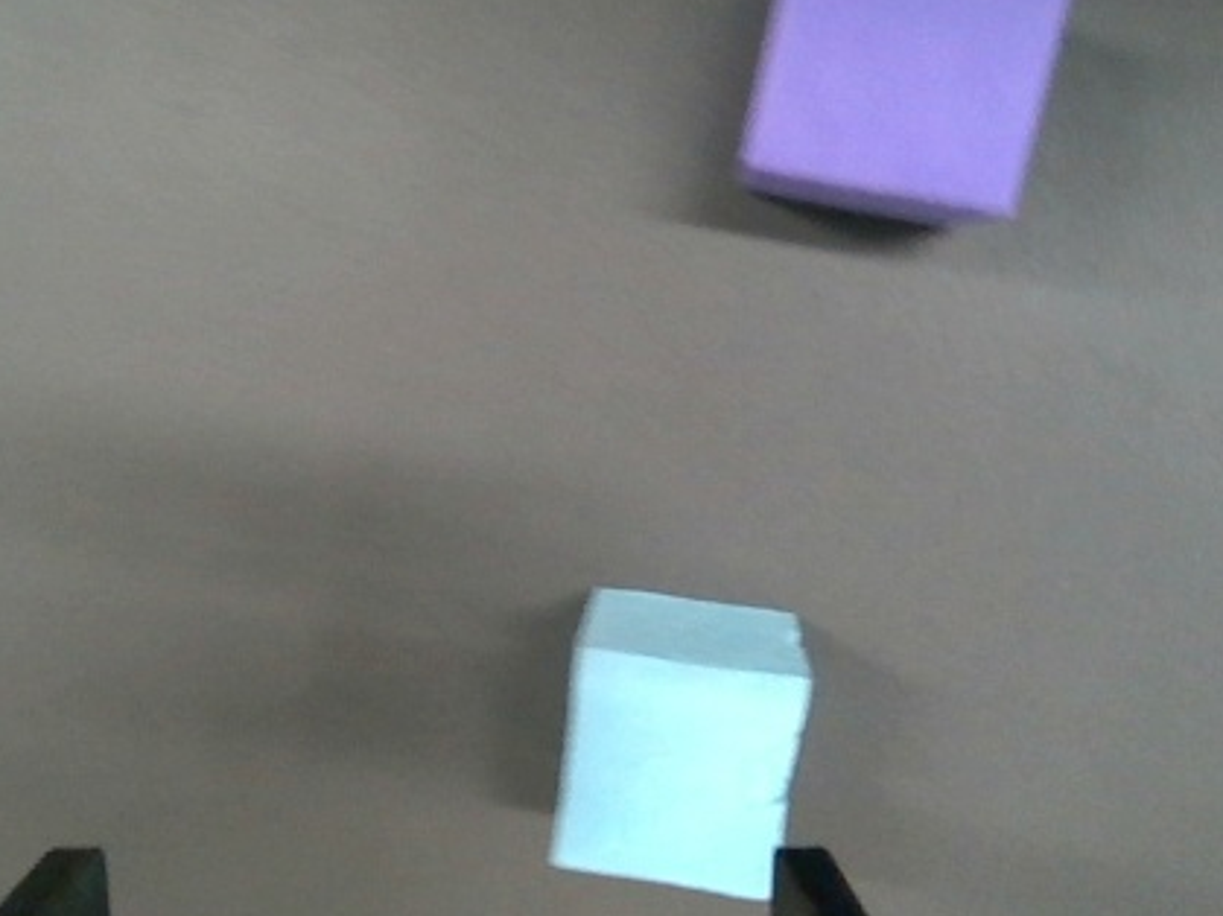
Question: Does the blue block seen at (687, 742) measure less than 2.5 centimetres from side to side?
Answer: Nope.

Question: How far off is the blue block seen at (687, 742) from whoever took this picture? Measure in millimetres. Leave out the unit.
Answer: 289

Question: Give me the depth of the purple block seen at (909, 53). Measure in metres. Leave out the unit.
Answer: 0.26

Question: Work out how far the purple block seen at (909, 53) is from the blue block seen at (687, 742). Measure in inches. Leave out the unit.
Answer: 7

